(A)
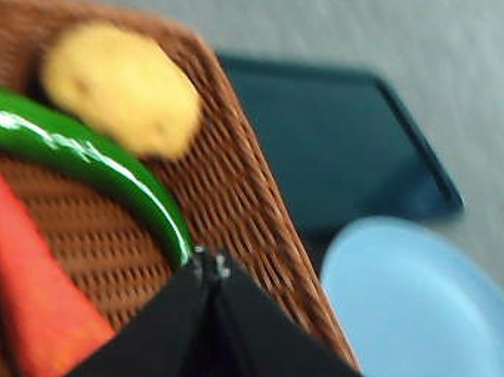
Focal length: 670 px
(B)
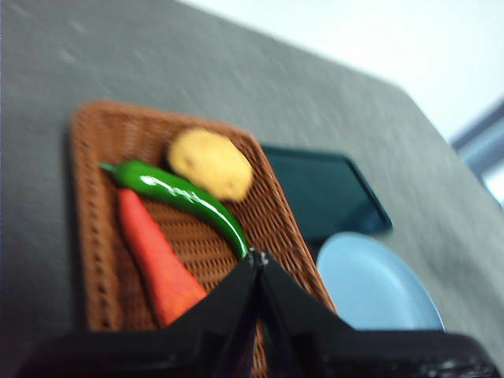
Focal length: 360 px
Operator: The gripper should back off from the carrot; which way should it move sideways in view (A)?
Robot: Right.
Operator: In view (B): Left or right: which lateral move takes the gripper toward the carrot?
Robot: Left.
